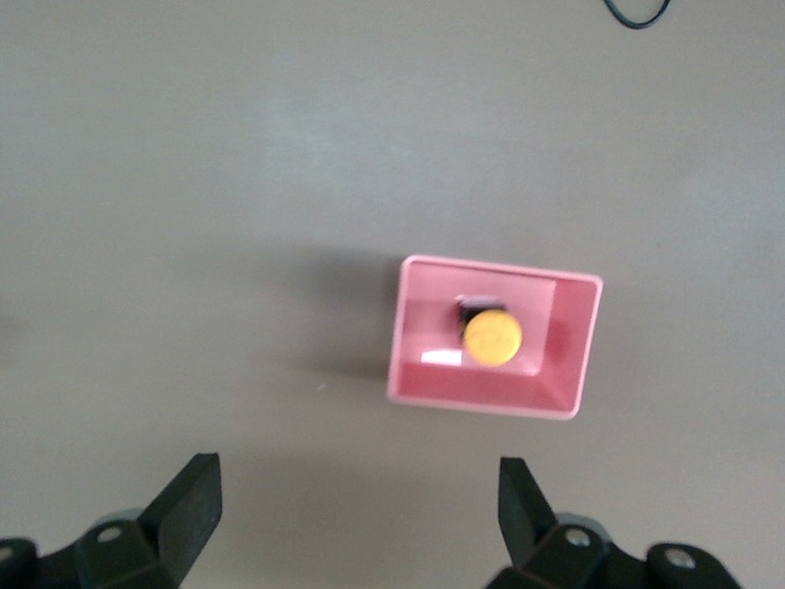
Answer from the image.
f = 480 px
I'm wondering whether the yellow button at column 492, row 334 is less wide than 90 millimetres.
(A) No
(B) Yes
(B)
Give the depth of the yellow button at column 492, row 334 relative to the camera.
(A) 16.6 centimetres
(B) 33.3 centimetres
(B)
